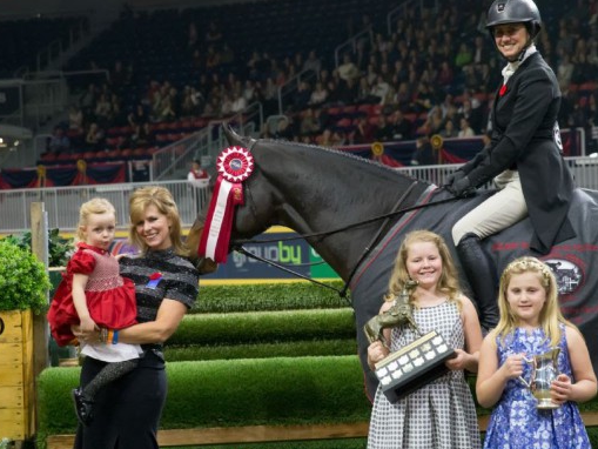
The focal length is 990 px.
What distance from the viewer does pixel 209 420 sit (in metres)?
5.21

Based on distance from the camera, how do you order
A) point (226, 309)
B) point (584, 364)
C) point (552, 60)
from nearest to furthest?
point (584, 364) < point (226, 309) < point (552, 60)

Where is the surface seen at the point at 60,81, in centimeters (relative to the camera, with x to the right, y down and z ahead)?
(-575, -344, 2415)

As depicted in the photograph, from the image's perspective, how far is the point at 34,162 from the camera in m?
21.8

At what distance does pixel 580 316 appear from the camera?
3.91 m

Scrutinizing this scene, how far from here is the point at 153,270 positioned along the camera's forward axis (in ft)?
12.2

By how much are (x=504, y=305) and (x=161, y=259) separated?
1.28 m

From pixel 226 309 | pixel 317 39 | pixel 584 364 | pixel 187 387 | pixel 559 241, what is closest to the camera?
pixel 584 364

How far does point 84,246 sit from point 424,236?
1.23m

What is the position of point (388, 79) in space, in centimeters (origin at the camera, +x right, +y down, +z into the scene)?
(182, -295, 2019)

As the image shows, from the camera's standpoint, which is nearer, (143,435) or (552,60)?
(143,435)

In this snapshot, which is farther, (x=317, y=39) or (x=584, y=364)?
(x=317, y=39)

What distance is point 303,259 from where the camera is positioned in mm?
12915

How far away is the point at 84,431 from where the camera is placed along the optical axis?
145 inches

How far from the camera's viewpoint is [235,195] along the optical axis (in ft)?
14.8

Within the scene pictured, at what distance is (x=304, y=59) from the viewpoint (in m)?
22.7

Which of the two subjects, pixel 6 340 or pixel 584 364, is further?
pixel 6 340

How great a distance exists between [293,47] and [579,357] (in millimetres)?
20465

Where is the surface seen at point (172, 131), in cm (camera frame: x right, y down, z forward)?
(-272, -200, 2142)

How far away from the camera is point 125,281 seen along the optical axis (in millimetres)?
3695

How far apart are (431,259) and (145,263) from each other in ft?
3.54

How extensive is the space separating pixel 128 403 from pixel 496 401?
52.0 inches

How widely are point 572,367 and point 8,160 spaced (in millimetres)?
19972
